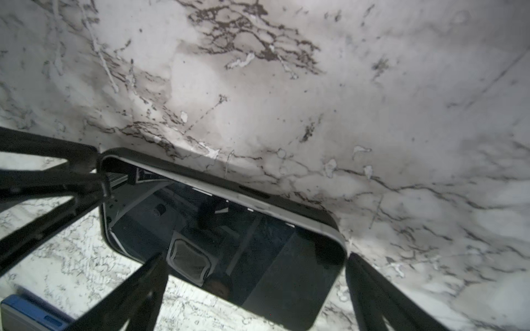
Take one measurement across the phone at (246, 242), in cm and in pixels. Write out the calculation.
True size: about 13.9 cm
Opposite edges: (109, 181), (334, 282)
Size in the image = sqrt((334 - 109)^2 + (282 - 181)^2) = 247 px
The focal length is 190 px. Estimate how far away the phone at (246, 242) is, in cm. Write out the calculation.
Distance = focal length * true size / size in the image = 190 * 13.9 / 247 = 10.7 cm
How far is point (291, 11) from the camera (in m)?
0.084
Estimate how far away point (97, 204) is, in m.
0.107
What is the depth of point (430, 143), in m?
0.088
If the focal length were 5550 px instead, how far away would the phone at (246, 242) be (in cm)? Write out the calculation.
Distance = focal length * true size / size in the image = 5550 * 13.9 / 247 = 312.3 cm
